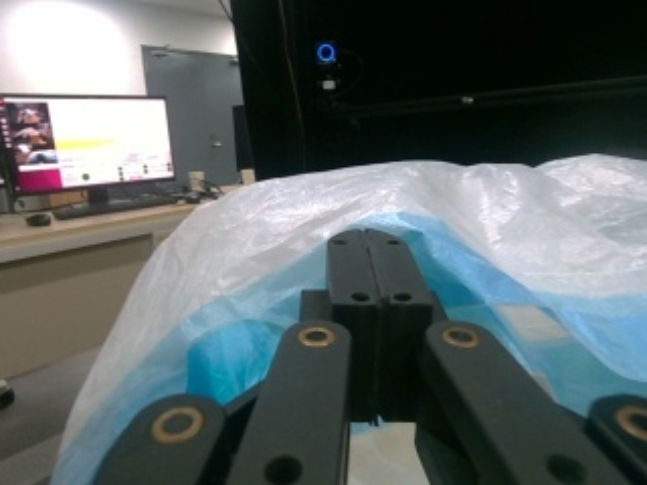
| true width of the monitor seen at (85,144) | 0.35 meters. |
| the monitor seen at (85,144) observed depth | 1.63 meters. |
